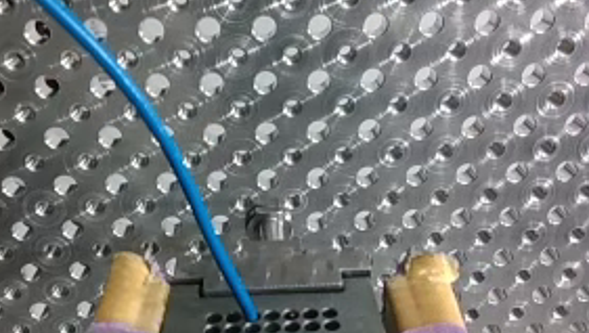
Input: Checking: how far is the surface at x=72, y=151 from the surface at x=82, y=130, in m?
Output: 0.010
Input: Distance between the surface at x=397, y=45 and the surface at x=61, y=306 please
Report lengths in m.
Output: 0.177
Input: In the actual world, the surface at x=407, y=172 is how far from the surface at x=522, y=55, in m?
Output: 0.061
Input: Compare the depth of the surface at x=267, y=55 and the surface at x=61, y=306; which is closer to the camera?
Output: surface at x=267, y=55
Input: Depth estimate for the surface at x=82, y=130, please. Report lengths in m.
Output: 0.238
Input: How far is the surface at x=397, y=45 from where the picture was taken, in m?
Output: 0.233
Input: From where this photo was taken, how far away is the surface at x=522, y=55, in m?
Output: 0.238
Input: What depth would a depth sensor at the camera report for the surface at x=72, y=151, in m?
Output: 0.241
